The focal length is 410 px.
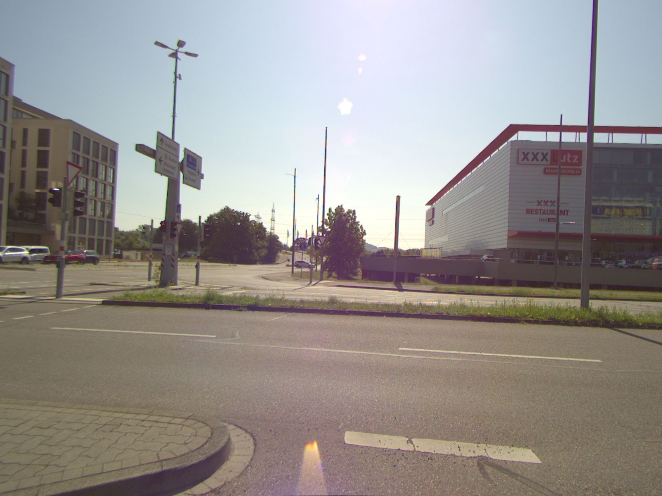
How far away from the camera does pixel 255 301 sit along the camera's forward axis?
424 inches

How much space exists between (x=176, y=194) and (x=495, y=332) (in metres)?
17.0

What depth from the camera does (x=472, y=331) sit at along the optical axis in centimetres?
816

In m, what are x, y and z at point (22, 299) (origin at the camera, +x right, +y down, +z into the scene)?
(-8.39, 1.36, 11.24)

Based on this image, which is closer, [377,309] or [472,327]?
[472,327]

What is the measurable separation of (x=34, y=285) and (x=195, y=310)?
10.5 metres

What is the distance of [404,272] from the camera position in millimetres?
39010

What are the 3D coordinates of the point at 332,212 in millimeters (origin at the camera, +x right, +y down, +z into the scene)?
(141, -3842, 46291)

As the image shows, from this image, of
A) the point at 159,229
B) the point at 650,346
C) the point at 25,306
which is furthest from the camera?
the point at 159,229

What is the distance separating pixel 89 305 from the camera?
1026 cm

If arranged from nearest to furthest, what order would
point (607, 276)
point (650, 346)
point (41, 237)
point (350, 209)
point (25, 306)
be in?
point (650, 346) → point (25, 306) → point (607, 276) → point (350, 209) → point (41, 237)

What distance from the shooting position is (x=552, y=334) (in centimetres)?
802

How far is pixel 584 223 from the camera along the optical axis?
10.5 meters

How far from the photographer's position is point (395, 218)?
29107 mm

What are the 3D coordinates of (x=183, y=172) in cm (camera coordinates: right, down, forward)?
(-754, -368, 2099)

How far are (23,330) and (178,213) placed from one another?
1429 centimetres

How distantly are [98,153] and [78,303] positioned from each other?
8050cm

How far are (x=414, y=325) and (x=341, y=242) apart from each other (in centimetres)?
3565

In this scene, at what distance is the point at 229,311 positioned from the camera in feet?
32.4

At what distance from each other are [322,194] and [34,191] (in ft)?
211

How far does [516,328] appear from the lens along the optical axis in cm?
865

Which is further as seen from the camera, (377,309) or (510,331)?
(377,309)

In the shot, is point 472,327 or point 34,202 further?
point 34,202
